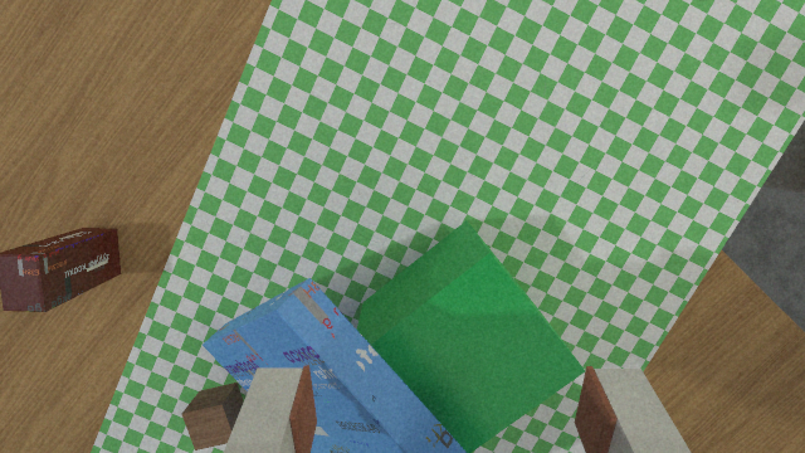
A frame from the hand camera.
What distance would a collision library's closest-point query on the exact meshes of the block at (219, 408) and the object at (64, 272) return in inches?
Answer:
about 3 in
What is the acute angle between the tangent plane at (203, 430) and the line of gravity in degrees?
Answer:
about 90 degrees
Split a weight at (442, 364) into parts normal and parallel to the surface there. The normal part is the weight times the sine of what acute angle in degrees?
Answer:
about 90 degrees
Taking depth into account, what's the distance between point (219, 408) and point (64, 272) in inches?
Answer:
about 4 in
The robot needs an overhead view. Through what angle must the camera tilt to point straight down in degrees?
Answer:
about 11 degrees
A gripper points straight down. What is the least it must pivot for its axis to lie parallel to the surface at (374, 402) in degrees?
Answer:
about 46 degrees
